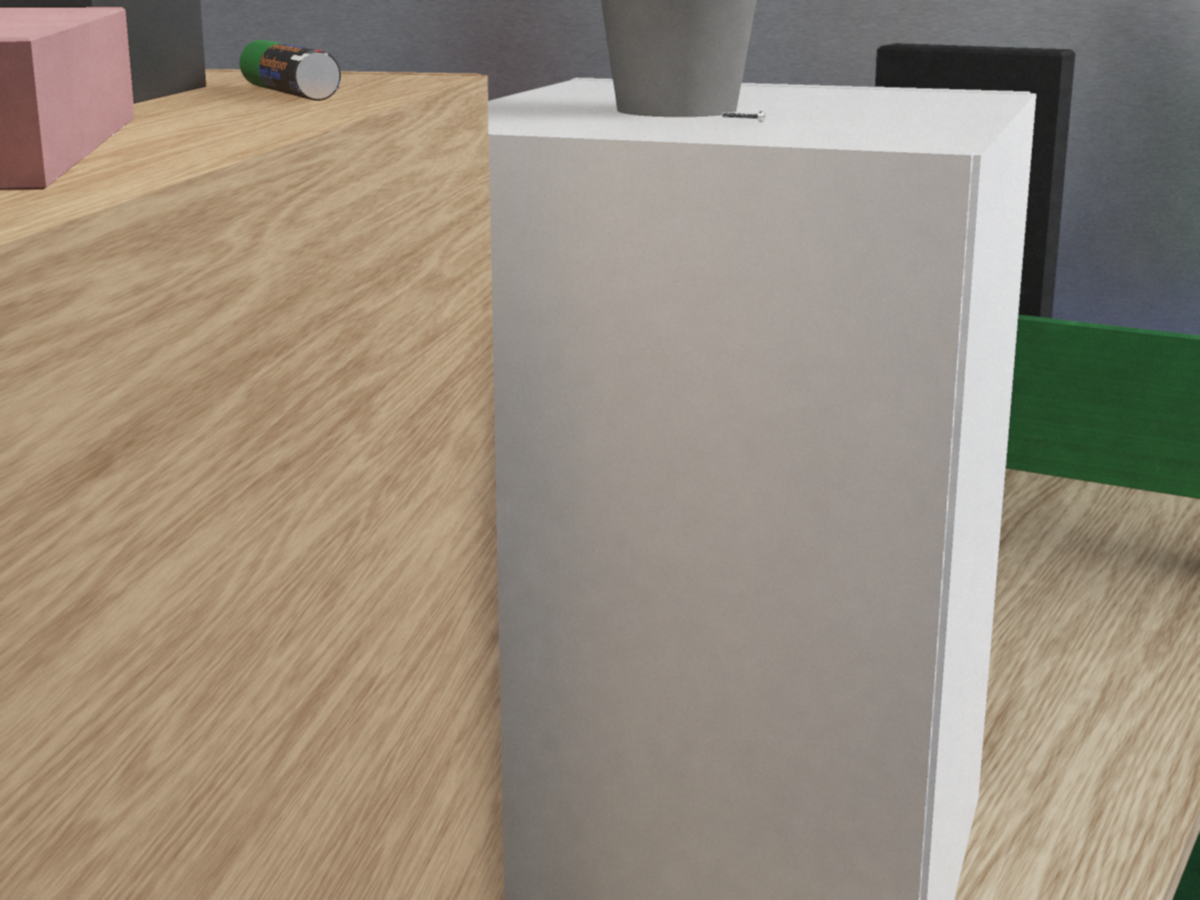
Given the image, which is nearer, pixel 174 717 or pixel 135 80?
pixel 174 717

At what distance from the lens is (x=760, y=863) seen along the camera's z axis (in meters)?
0.831

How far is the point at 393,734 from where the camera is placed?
0.617m

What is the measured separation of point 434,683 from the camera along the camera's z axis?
2.200 feet

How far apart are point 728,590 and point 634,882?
181mm

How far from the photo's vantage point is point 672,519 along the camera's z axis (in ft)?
2.591

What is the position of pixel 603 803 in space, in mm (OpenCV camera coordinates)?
(2, 186, 851)

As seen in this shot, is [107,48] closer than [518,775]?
Yes

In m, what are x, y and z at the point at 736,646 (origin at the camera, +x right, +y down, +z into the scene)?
(0.067, 0.097, 0.799)

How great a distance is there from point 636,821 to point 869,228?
0.336 m

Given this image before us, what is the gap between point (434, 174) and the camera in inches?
24.75

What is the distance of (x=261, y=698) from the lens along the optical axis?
0.481 meters

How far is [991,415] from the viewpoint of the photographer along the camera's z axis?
0.884 meters

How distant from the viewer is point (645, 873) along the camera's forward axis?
33.68 inches

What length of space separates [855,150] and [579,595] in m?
0.263

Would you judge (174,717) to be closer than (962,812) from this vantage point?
Yes

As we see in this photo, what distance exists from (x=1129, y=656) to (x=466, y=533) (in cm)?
78.5

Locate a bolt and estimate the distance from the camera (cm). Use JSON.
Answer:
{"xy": [745, 116], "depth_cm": 81.4}
